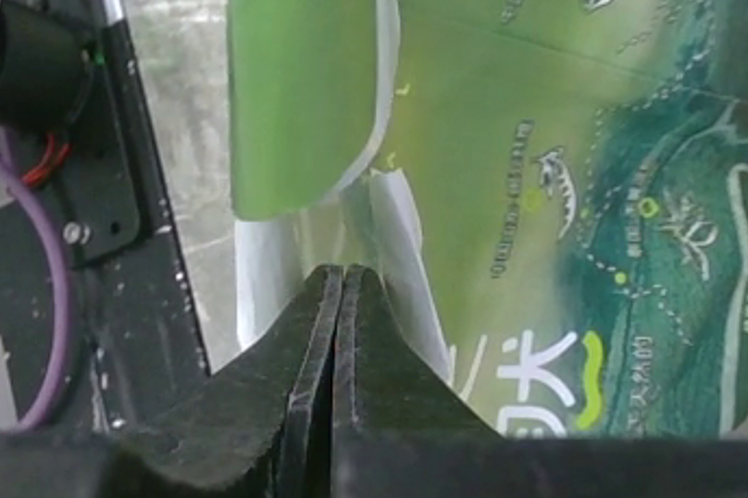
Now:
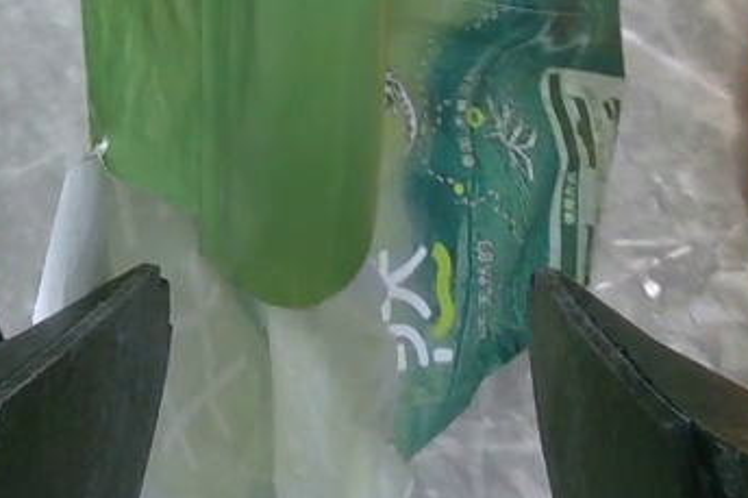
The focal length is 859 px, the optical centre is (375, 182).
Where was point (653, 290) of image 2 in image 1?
out of view
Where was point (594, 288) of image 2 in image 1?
out of view
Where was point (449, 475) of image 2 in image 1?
out of view
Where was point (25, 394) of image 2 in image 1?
on the gripper
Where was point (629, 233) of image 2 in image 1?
out of view
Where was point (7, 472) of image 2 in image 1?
on the gripper
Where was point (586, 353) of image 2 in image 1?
on the gripper
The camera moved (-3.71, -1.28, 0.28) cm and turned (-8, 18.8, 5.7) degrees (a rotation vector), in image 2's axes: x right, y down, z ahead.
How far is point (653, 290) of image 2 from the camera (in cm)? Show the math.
In image 1: out of view, so can't triangulate
Estimated depth ≈ 33.6 cm
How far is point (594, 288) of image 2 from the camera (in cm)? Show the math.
In image 1: out of view, so can't triangulate
Estimated depth ≈ 33.8 cm
